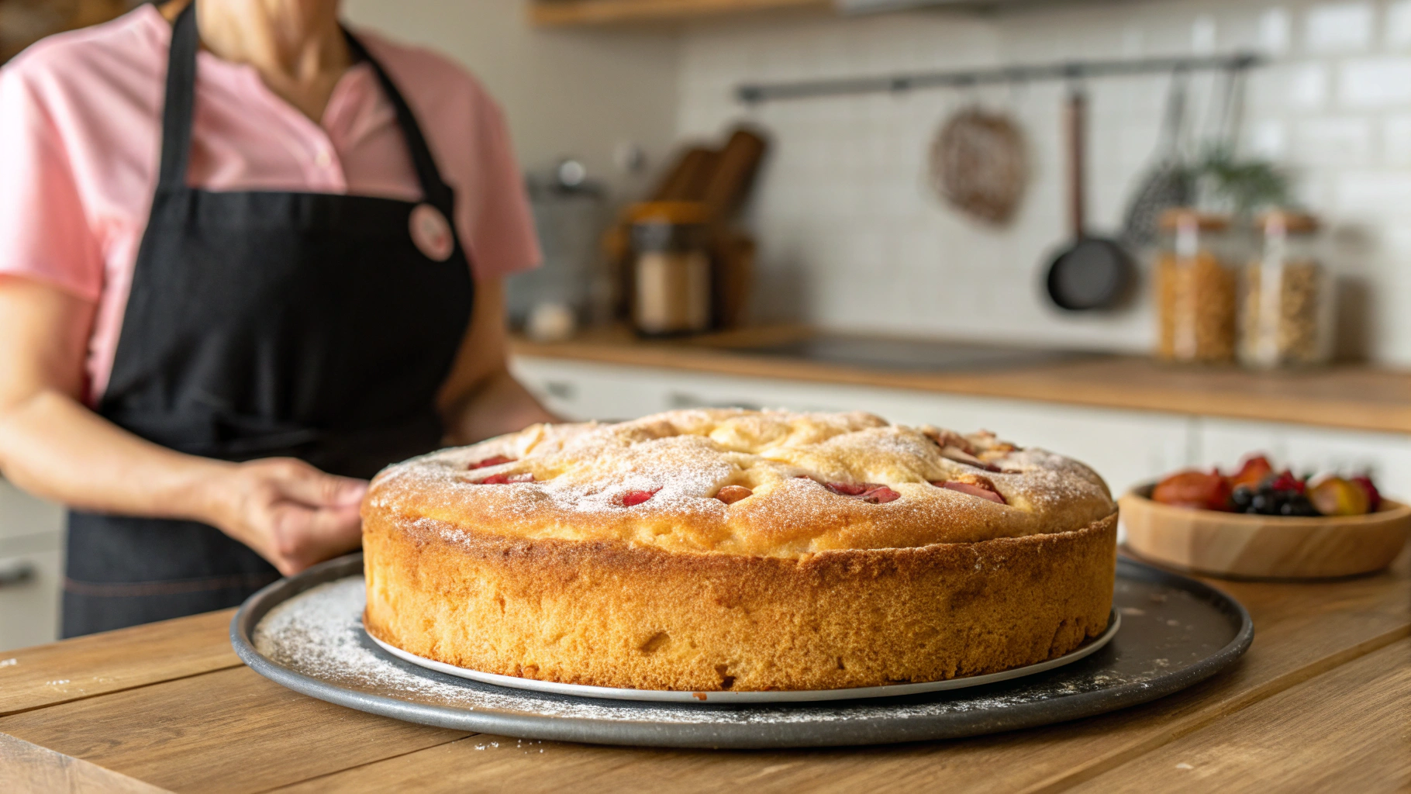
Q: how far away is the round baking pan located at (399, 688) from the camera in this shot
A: 75.1 cm
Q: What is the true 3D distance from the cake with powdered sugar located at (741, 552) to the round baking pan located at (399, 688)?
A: 12.8 cm
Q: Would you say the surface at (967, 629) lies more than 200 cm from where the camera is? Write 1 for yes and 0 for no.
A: 0
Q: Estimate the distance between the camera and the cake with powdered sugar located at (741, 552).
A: 74.4 cm
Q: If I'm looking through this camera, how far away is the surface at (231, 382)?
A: 112.2 cm
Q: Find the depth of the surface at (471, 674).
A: 76.3 cm
